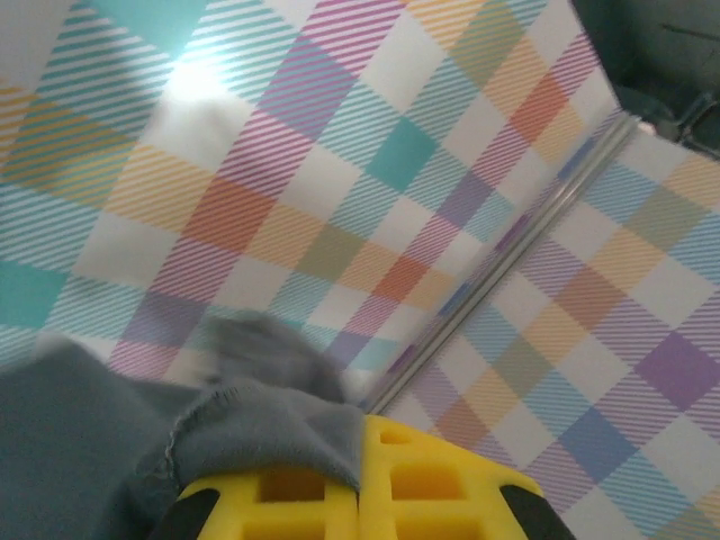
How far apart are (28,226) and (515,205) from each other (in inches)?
28.53

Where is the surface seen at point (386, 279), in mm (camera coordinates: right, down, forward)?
(56, 14, 757)

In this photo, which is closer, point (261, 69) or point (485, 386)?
point (261, 69)

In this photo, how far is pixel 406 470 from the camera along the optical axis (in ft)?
0.232

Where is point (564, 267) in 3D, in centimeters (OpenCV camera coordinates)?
(39.1, -0.8, 81.7)

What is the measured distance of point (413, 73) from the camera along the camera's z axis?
1.734 feet

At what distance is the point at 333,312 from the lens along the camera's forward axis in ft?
2.434

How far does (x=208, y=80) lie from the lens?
42.5 cm

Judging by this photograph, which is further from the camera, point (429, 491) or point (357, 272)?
point (357, 272)

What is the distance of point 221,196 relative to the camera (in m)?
0.510

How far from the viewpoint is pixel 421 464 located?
0.070 meters

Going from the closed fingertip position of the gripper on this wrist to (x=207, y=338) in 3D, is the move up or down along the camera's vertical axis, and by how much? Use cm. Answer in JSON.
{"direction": "down", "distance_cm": 6.1}

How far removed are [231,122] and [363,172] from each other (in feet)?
0.629

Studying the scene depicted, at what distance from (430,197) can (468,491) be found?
641mm

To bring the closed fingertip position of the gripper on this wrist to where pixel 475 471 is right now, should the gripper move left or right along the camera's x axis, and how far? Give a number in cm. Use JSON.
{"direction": "right", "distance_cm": 1.8}

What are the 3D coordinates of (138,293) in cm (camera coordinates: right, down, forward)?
(-26.2, 2.6, 53.7)

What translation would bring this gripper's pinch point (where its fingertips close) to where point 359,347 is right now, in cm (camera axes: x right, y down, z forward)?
(1.0, 11.0, 75.8)

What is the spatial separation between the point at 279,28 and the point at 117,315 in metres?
0.382

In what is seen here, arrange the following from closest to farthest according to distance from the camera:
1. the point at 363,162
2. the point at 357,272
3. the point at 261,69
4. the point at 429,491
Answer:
1. the point at 429,491
2. the point at 261,69
3. the point at 363,162
4. the point at 357,272

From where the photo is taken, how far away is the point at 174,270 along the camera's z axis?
0.542 metres

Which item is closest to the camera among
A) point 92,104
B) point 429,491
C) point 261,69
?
point 429,491

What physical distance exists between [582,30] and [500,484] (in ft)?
2.384

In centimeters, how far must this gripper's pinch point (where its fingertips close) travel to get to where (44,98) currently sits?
42.6

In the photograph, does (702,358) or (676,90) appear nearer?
(702,358)

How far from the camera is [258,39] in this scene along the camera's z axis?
1.390 ft

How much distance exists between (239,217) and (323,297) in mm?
219

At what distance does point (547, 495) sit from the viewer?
748 millimetres
